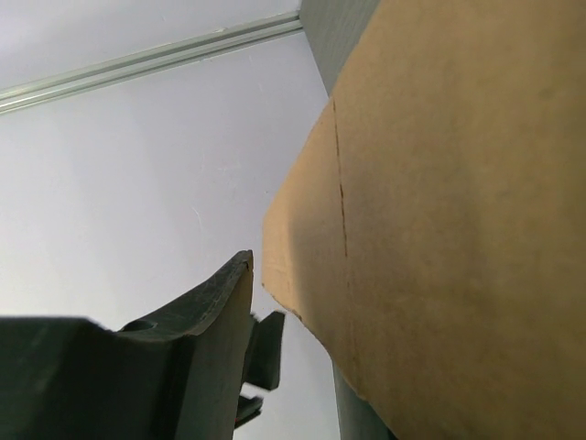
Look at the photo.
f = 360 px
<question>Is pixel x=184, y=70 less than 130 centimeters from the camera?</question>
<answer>yes</answer>
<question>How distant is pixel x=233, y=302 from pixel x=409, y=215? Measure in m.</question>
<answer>0.061 meters</answer>
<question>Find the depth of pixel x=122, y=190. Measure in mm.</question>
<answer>659 millimeters</answer>
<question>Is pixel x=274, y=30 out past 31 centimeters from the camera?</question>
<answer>yes</answer>
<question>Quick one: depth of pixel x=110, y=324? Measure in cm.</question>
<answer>63.9 centimeters</answer>
